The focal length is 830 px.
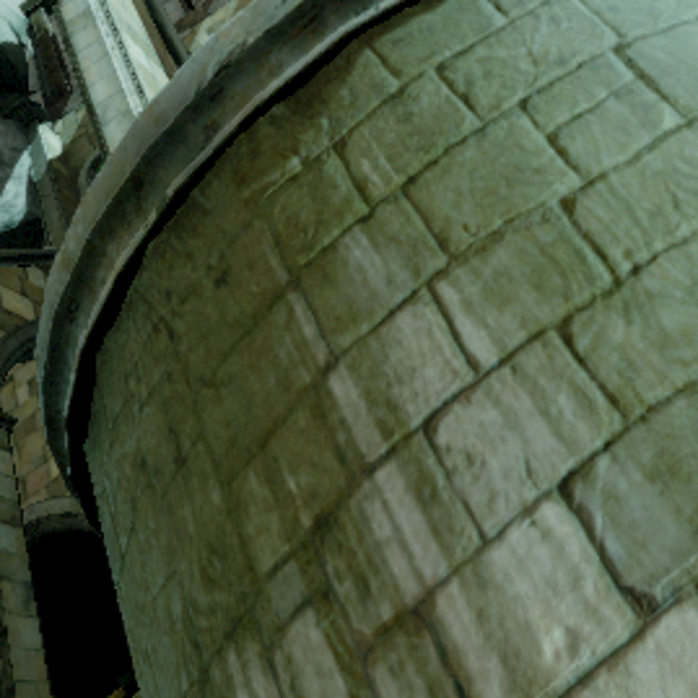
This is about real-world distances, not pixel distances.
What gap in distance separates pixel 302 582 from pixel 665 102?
1.90m

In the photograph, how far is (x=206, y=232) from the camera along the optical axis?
11.2 ft

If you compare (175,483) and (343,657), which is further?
(175,483)

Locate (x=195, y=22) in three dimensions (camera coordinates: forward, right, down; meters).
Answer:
(20.02, -3.73, -8.09)

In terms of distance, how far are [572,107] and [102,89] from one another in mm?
9359

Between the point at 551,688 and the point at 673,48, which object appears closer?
the point at 551,688

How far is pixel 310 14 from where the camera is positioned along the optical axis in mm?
3315

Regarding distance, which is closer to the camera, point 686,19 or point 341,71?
point 686,19

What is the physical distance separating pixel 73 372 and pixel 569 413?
2631 mm

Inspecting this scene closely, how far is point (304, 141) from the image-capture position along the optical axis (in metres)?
3.18

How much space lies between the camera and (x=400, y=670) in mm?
2420

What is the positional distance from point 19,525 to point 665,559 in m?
10.5

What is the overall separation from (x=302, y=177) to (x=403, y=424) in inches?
42.9

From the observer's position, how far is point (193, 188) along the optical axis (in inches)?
139

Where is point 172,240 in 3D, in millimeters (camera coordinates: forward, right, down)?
(3571, -710, -482)

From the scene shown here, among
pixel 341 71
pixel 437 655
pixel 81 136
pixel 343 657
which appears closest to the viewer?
pixel 437 655

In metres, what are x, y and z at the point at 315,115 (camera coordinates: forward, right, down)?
(3.21, -0.13, -0.93)

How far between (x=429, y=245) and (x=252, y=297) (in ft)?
2.46

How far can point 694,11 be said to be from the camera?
277cm

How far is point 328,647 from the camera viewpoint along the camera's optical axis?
2618 mm

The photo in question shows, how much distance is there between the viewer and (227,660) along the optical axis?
302 centimetres

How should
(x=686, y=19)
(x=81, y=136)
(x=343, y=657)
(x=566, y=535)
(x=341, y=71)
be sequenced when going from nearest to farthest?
(x=566, y=535)
(x=343, y=657)
(x=686, y=19)
(x=341, y=71)
(x=81, y=136)

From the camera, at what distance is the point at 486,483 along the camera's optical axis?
7.75 feet
